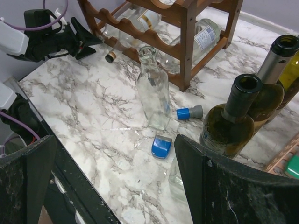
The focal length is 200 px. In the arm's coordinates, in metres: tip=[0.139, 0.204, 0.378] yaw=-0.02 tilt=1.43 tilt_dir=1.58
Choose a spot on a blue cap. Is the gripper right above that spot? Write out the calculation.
Blue cap: pixel (187, 113)
Where the gripper would land: (156, 205)
Gap right in the picture ~ 0.100 m
Gap up in the picture ~ 0.210 m
Picture right, in the arm's axes = (cos(yaw), sin(yaw)) = (cos(-0.02), sin(-0.02)) = (1.000, -0.020)
Picture up, in the arm's axes = (-sin(yaw), cos(yaw)) = (0.020, 1.000)
Move = gap right * picture right + gap up * picture up = 0.100 * (1.000, -0.020) + 0.210 * (0.020, 1.000) = (0.104, 0.208) m
Target = tip + move = (0.139, 0.204) + (0.104, 0.208) = (0.243, 0.412) m
Length of the move = sqrt(0.104**2 + 0.208**2) = 0.233 m
Lined up (within 0.02 m)? 0.233 >= 0.02, so no
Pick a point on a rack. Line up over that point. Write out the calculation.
Rack: pixel (185, 28)
Where the gripper would land: (156, 205)
Gap right in the picture ~ 0.102 m
Gap up in the picture ~ 0.290 m
Picture right, in the arm's axes = (cos(yaw), sin(yaw)) = (cos(-0.02), sin(-0.02)) = (1.000, -0.020)
Picture up, in the arm's axes = (-sin(yaw), cos(yaw)) = (0.020, 1.000)
Move = gap right * picture right + gap up * picture up = 0.102 * (1.000, -0.020) + 0.290 * (0.020, 1.000) = (0.108, 0.288) m
Target = tip + move = (0.139, 0.204) + (0.108, 0.288) = (0.247, 0.492) m
Length of the move = sqrt(0.108**2 + 0.288**2) = 0.308 m
Already lined up (within 0.02 m)? 0.308 >= 0.02, so no
